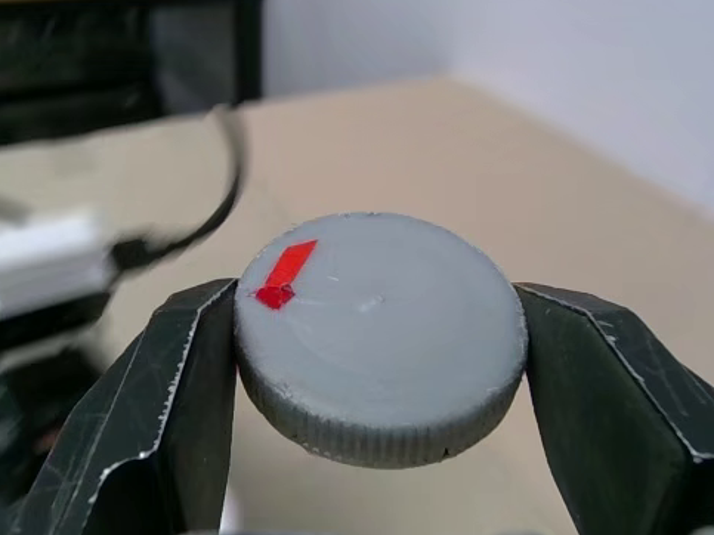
The spot at (657, 420) is how far from the camera (metres)? Answer in a sentence.
From the viewpoint of this photo, the spot at (657, 420) is 0.064 m away.
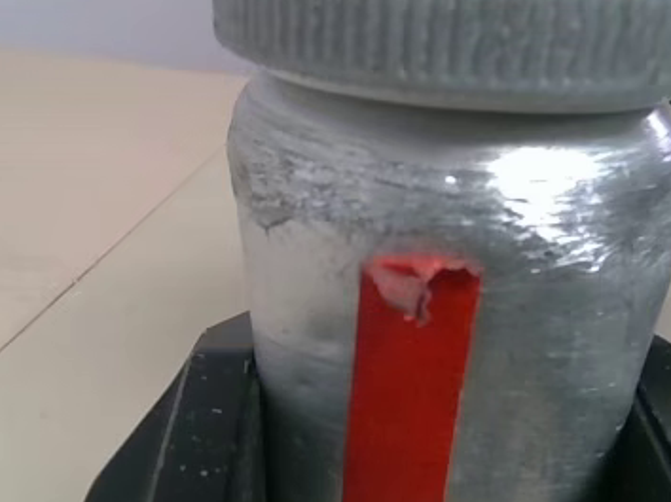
The spot at (332, 258) is how far from the camera (metres)? Answer in a sentence.
From the viewpoint of this photo, the spot at (332, 258) is 0.061 m away.
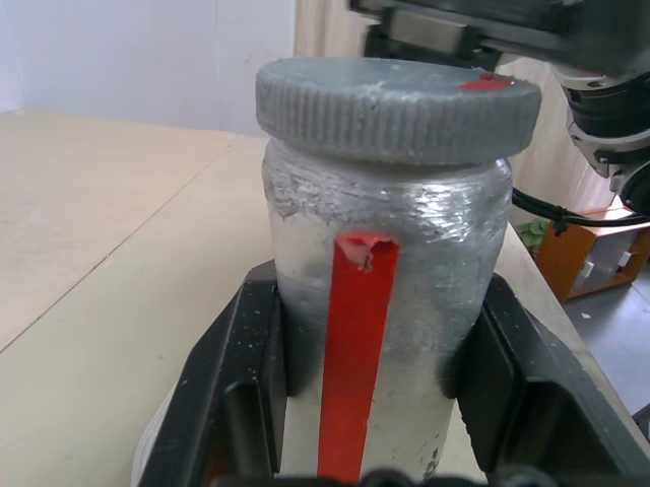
The spot at (577, 119) is how far from the camera (metres)? Answer in a sentence.
From the viewpoint of this photo, the spot at (577, 119) is 0.259 m away.
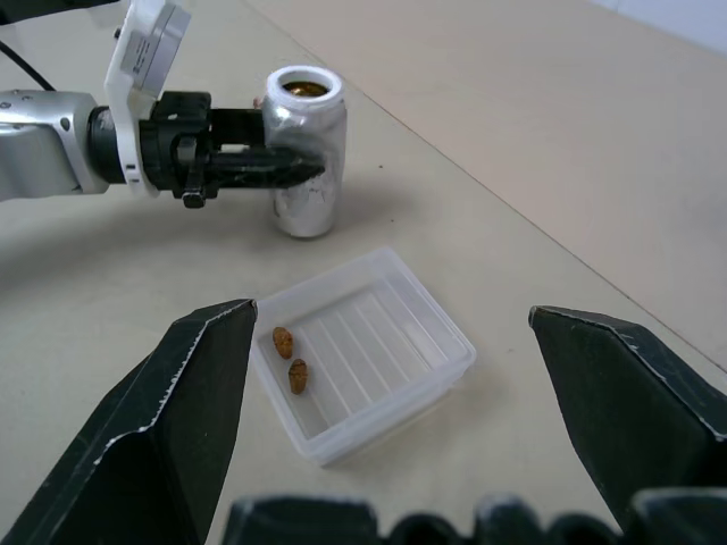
The box at (375, 351) is how far from the camera (metres)? Answer in a sentence.
From the viewpoint of this photo, the box at (375, 351) is 0.269 m away.
